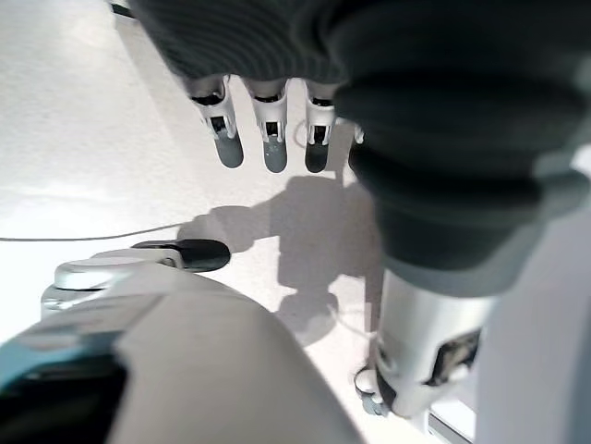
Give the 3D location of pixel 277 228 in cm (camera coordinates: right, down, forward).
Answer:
(-3.2, -4.2, 69.1)

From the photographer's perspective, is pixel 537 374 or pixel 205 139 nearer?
pixel 537 374

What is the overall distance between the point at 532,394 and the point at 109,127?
845 millimetres

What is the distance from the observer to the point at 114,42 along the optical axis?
570 millimetres

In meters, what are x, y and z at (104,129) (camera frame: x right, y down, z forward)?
(-0.365, -0.225, 0.565)

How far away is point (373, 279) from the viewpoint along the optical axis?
2.554 ft

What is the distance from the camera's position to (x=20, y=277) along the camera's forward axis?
515 mm

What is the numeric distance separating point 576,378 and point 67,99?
0.915 meters

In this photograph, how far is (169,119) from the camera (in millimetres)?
608

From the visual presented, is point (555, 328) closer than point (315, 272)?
Yes

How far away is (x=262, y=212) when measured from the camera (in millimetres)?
678

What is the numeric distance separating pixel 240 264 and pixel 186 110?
0.354m

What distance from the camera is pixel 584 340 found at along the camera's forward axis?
35.3 centimetres

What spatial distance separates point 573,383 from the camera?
359mm

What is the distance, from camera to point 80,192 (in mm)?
549

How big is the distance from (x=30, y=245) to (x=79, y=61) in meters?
0.361

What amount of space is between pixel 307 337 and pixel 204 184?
444mm

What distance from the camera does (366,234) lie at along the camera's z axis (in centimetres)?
77.2

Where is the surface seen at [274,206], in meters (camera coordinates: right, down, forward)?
(-0.039, -0.093, 0.688)

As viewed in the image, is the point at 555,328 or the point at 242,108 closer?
the point at 555,328

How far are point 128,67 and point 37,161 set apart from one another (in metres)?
0.251
